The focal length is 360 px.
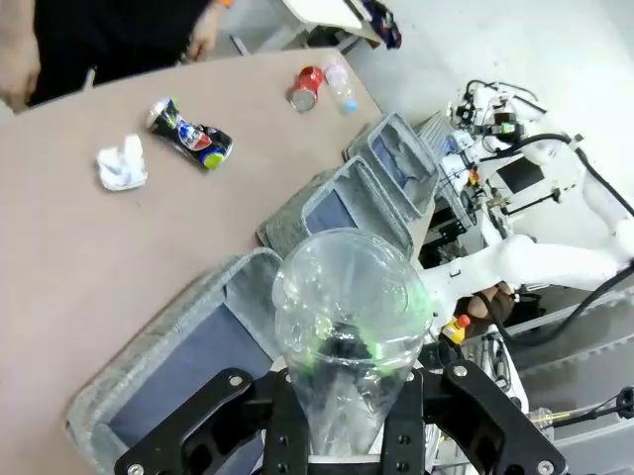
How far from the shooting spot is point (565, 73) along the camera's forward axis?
2.515m

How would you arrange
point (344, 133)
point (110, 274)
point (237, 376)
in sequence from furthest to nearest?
point (344, 133) → point (110, 274) → point (237, 376)

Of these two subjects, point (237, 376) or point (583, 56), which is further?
point (583, 56)

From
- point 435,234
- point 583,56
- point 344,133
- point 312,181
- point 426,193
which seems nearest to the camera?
point 312,181

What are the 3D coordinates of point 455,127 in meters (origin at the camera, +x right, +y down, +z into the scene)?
(0.726, -0.628, 1.775)

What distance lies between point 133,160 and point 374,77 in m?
3.565

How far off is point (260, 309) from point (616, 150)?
12.510 ft

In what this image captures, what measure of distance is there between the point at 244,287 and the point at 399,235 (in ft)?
1.255

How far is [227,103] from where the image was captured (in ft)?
1.811

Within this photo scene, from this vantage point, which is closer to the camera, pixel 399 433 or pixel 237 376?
pixel 399 433

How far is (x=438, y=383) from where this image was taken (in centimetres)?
11.0

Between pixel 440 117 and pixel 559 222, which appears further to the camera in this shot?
pixel 559 222

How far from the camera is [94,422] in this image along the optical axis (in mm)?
193

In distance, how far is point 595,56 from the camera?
225.9 cm

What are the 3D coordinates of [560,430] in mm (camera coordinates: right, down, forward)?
(2111, 1651, 2341)

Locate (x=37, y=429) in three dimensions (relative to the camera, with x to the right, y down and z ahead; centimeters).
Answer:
(-25.0, 16.5, 21.2)

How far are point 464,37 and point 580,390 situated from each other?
11.147 ft

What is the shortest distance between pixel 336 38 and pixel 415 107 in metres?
1.059

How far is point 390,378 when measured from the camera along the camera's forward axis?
0.095 metres

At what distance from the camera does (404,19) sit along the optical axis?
2969 mm

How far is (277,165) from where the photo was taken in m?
0.593

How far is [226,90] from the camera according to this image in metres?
0.559

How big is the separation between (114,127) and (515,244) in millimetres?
945
